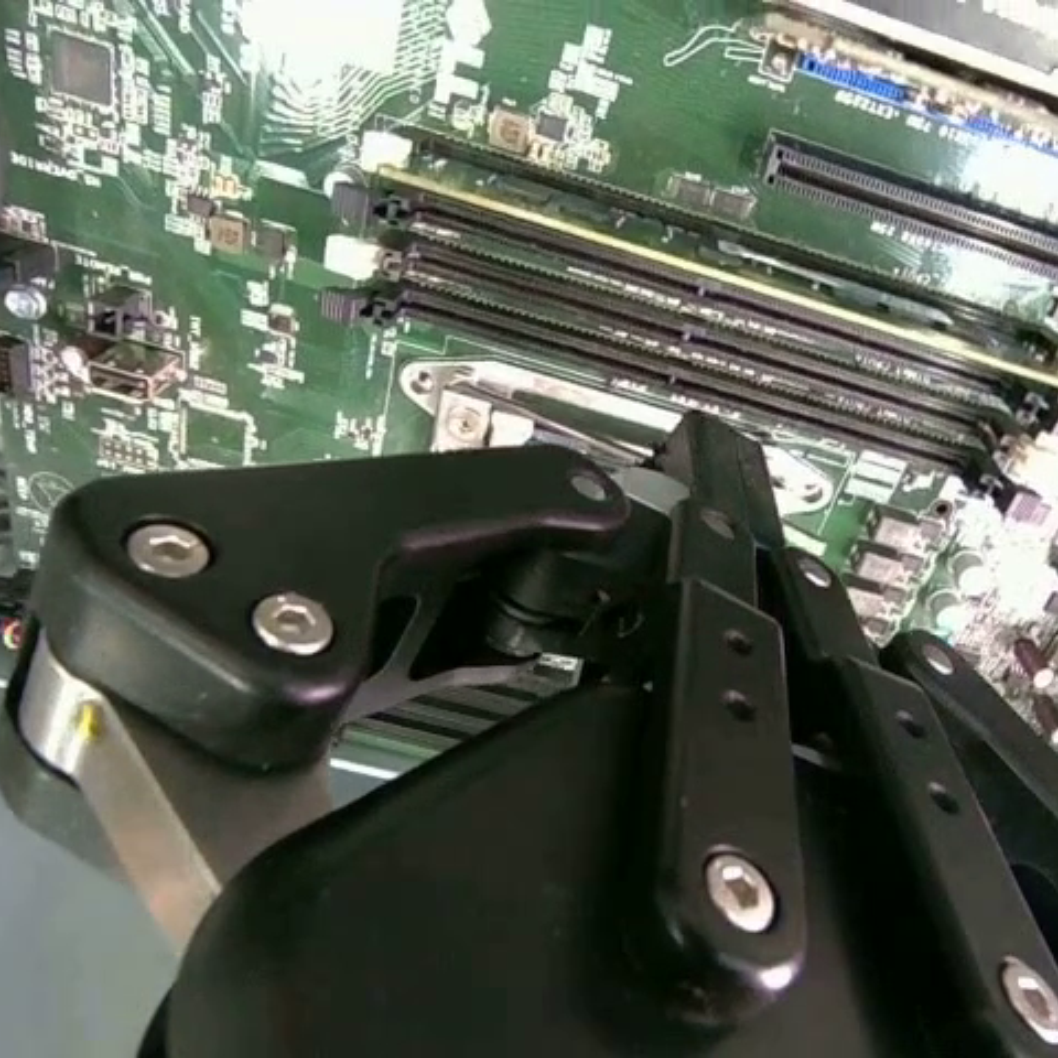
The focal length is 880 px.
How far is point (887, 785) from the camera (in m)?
0.085
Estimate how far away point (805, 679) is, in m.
0.107
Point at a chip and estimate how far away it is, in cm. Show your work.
Location: (82, 65)
Edges: (51, 69), (113, 69)
Size in the image = 113 - 51 = 62 px
Actual size ≈ 1.2 cm
Depth = focal length × actual size / size in the image = 880 × 1.2 / 62 = 17.0 cm
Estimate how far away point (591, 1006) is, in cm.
6.0
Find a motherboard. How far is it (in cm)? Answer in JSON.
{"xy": [1028, 340], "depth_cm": 18.1}
